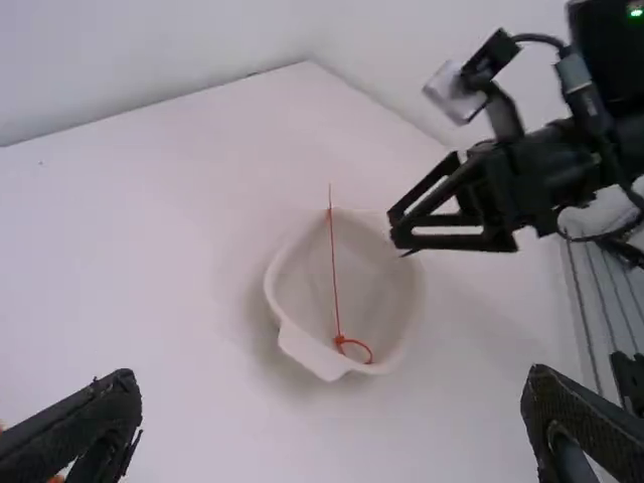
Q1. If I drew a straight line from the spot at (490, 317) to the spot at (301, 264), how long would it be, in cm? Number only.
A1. 26.3

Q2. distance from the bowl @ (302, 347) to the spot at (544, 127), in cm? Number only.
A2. 24.1

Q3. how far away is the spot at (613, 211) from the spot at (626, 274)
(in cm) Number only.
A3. 16.0

